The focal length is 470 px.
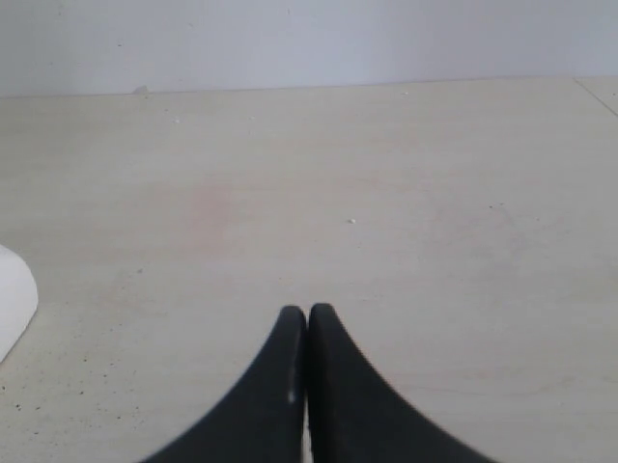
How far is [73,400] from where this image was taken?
298 mm

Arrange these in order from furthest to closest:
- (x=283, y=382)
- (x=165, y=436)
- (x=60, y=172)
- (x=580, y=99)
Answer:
(x=580, y=99) → (x=60, y=172) → (x=165, y=436) → (x=283, y=382)

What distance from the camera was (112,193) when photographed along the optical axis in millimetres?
476

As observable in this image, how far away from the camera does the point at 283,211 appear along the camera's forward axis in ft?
1.449

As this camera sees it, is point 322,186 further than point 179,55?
No

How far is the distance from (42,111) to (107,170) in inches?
8.17

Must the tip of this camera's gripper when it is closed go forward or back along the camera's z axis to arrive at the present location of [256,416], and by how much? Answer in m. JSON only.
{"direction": "back", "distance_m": 0.050}

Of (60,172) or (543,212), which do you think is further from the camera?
(60,172)

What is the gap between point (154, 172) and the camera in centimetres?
50.6

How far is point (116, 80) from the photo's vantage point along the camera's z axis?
0.657 m

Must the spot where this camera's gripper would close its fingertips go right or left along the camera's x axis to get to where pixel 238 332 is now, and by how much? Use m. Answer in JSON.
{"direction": "left", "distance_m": 0.048}

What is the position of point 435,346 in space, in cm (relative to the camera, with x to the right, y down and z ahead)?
(8.4, 9.0, 31.8)

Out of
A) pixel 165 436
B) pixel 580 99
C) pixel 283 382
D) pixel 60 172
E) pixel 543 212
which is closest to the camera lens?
pixel 283 382

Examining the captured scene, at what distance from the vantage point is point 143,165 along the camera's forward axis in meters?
0.517

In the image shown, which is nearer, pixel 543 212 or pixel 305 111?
pixel 543 212

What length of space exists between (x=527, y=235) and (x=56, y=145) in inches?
20.19

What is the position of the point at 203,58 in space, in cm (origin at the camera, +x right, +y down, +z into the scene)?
(-13.9, -20.3, 63.6)

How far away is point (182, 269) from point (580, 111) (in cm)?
50.0

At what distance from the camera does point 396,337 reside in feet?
1.065

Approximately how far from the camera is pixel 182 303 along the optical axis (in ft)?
1.172

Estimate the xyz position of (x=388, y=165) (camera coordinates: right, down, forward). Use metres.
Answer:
(0.084, -0.048, 0.497)

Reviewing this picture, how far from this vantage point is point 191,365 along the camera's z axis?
0.314 m

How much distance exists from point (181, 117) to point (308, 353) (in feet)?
1.830

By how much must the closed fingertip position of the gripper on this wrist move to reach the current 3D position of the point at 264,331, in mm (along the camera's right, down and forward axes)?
(-30, 53, 214)

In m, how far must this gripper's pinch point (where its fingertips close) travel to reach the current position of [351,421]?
0.051

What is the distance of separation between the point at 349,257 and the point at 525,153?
0.247 metres

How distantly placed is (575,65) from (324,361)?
0.695 m
